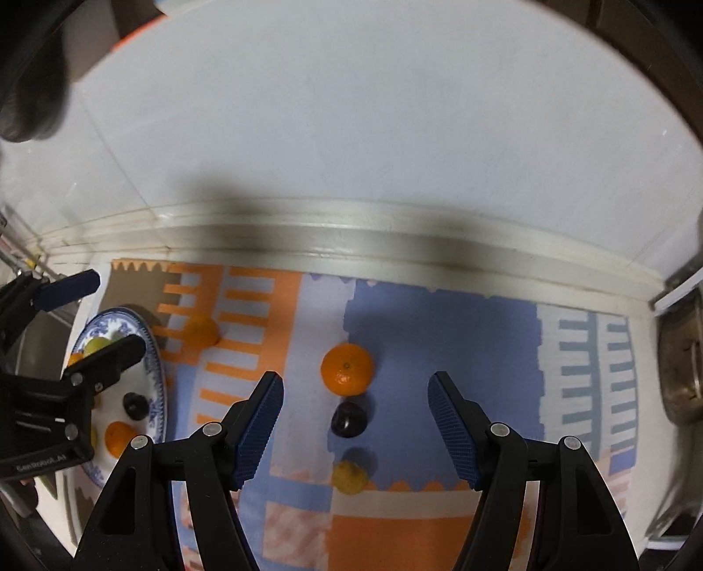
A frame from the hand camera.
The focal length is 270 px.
Checking: how far is the point at 206,477 from the point at 340,157? Report lengths in cm.

about 19.7 centimeters

Which sits in front relative to the camera, the point at 206,477 or the point at 149,376?

the point at 206,477

Along the viewing direction, how far away is the point at 340,157? Report lengths in cm.

about 17.6 centimeters

